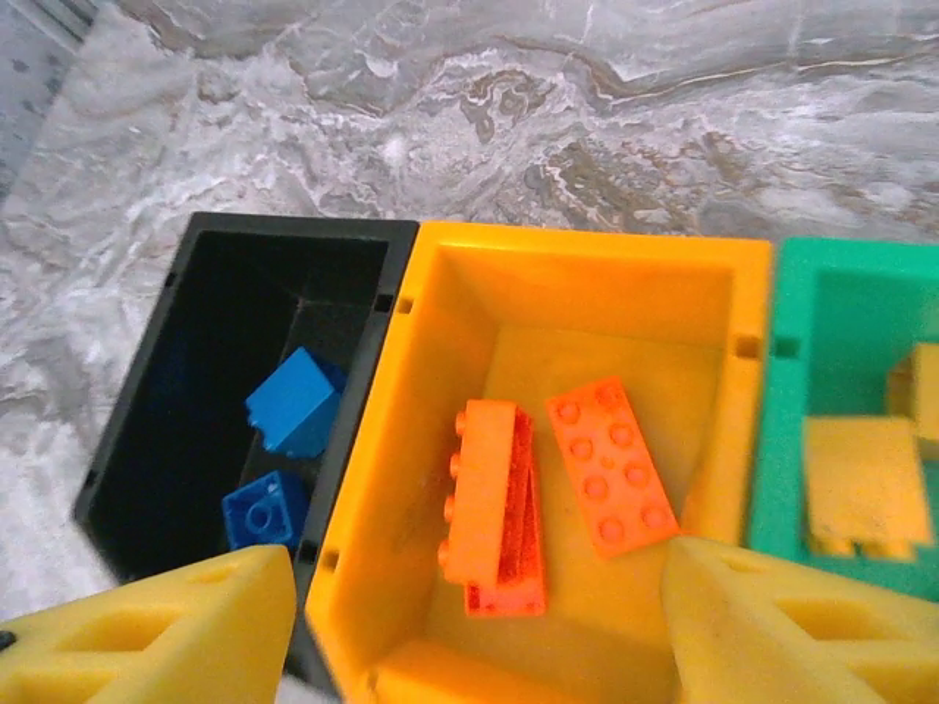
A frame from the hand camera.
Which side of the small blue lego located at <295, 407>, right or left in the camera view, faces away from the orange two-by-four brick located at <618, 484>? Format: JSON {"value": "left"}
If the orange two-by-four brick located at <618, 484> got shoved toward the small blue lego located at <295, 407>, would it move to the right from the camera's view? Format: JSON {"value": "no"}
